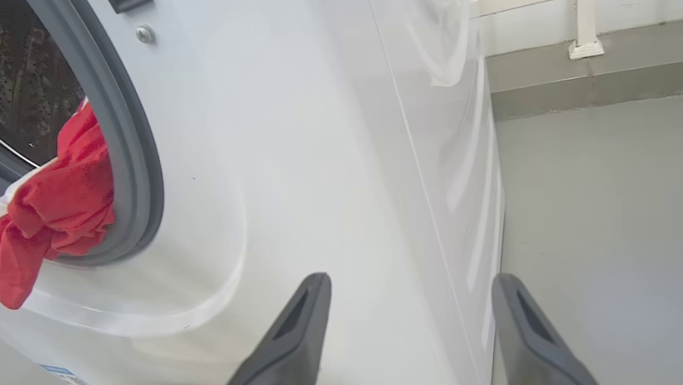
Quick sanity check: the spot at (642, 27) more than 40 centimetres out from the camera? Return a boolean.
true
From where this photo was taken, how far away is the spot at (419, 281)? Round it. Spell it out.
twenty-four centimetres
Looking at this photo, what's the depth of the spot at (290, 108)? Round it. Spell it out.
nineteen centimetres
Next: the spot at (449, 7) or the spot at (285, 148), which is closer to the camera?
the spot at (285, 148)
What's the distance to the spot at (175, 99) from the camera position? Round it. Spell it out.
twenty-three centimetres
Say whether the spot at (71, 200) is located less than 50 centimetres from the camera that shot this. Return a boolean.
true
What's the 3D distance the spot at (71, 200) to the spot at (285, 148)? Round it. Spell it out.
twenty centimetres
how far away is the spot at (642, 27) from the spot at (175, 99)
Round it. Spell it out.
one hundred two centimetres
